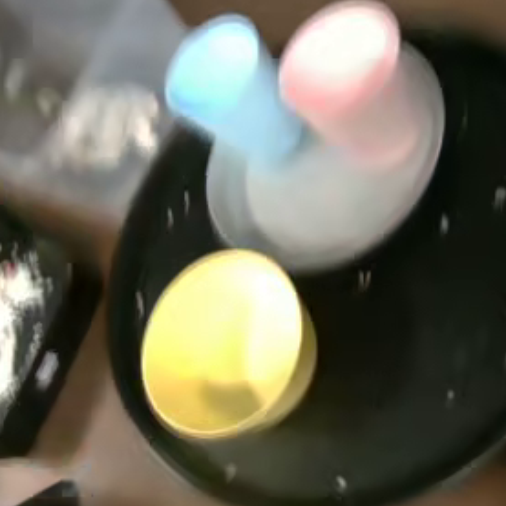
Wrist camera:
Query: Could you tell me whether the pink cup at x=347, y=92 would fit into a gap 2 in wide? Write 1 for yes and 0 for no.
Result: 0
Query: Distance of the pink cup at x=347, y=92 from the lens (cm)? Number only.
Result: 34.3
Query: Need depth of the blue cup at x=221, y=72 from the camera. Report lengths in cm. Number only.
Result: 41.4
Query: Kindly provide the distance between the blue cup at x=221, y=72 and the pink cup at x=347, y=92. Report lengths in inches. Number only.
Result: 4.6
